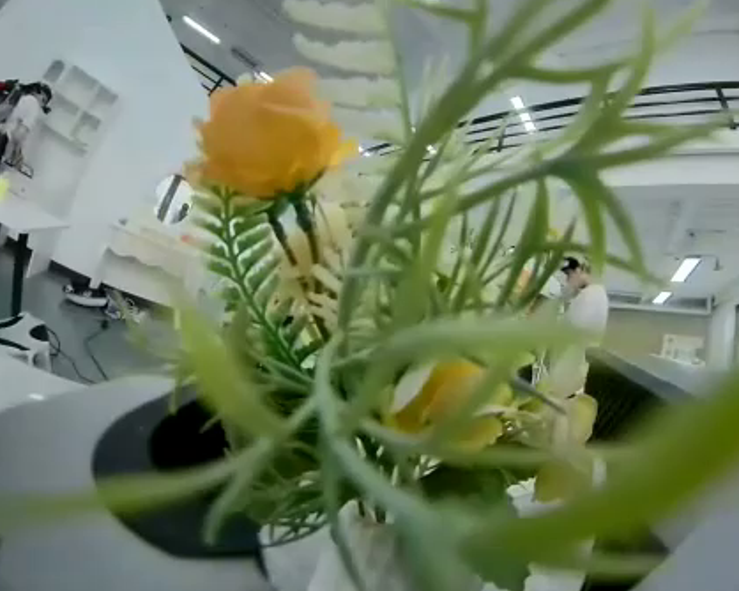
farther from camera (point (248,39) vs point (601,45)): point (248,39)
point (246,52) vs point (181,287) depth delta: 2.33 m
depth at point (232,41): 4.81 m
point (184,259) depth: 2.70 m
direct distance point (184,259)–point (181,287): 0.31 m
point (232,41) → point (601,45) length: 8.29 m
